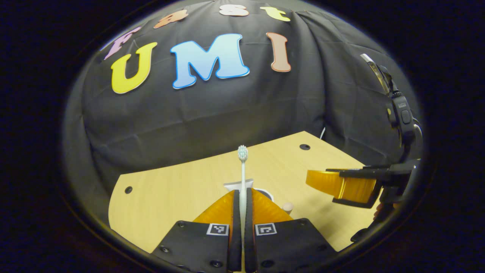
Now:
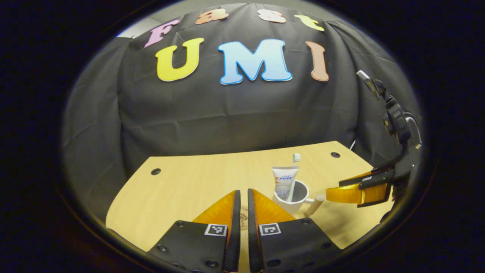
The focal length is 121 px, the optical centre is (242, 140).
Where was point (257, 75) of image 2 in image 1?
[211, 74]
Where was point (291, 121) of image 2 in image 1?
[252, 118]
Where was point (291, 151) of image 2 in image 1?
[257, 149]
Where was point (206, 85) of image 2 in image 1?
[160, 92]
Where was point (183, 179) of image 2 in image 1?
[154, 196]
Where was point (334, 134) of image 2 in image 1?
[301, 124]
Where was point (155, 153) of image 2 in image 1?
[124, 171]
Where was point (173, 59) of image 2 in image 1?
[126, 69]
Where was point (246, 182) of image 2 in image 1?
[213, 191]
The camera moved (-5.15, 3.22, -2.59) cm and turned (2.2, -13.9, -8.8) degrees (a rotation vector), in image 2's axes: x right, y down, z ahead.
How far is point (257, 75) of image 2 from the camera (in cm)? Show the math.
Same point in image 1: (211, 74)
Lens distortion: too large to triangulate
Estimated depth ≈ 56.9 cm
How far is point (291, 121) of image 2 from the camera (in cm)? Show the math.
Same point in image 1: (252, 118)
Lens distortion: small
With the camera's turn undone = (252, 118) rotated by (-2.2, 13.9, 8.8) degrees = (286, 126)
Disparity in x = 286 - 291 = -5 px, too small to triangulate
Estimated depth ≈ 68.0 cm
